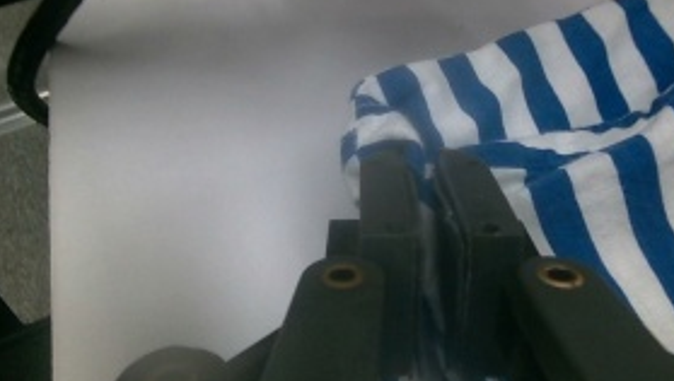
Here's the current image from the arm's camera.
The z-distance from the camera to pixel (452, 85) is 159 millimetres.
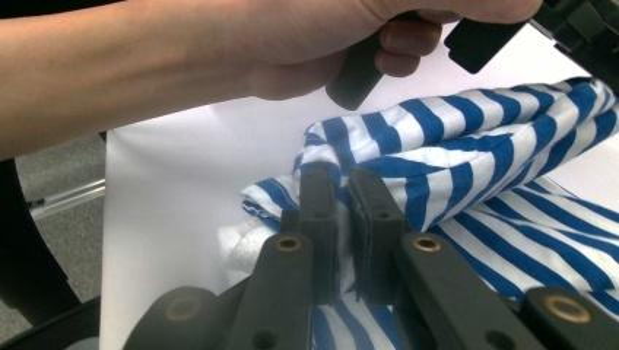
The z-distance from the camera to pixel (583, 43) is 133 millimetres.
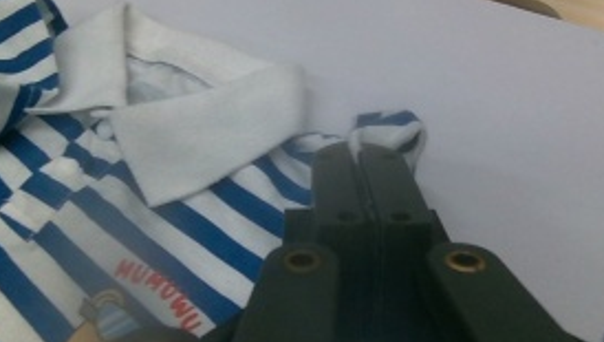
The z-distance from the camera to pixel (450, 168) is 184 millimetres.
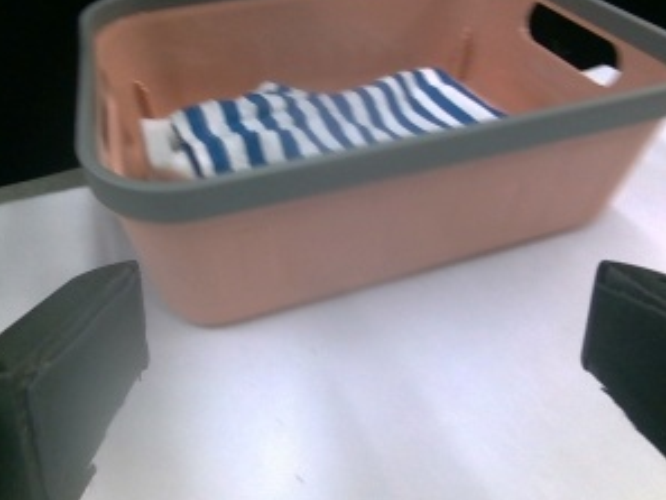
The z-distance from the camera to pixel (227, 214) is 161 millimetres.
